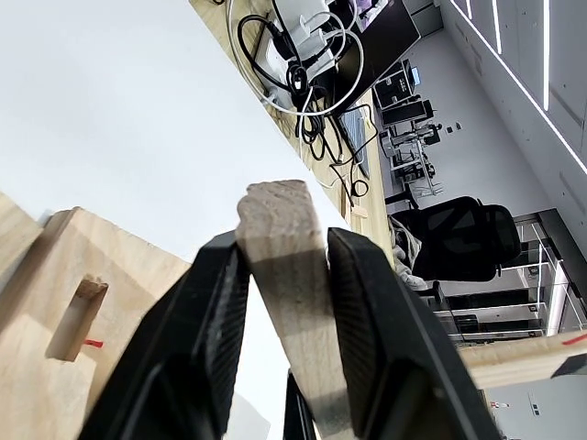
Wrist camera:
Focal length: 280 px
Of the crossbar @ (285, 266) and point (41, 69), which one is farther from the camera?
Point (41, 69), I'd say.

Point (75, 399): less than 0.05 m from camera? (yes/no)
No.

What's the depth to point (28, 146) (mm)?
The depth is 148 mm.

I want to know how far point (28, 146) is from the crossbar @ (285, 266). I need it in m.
That's roughly 0.164 m.

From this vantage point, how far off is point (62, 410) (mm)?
Looks like 116 mm.

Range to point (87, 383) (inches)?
The camera is 4.9 in from point (87, 383).

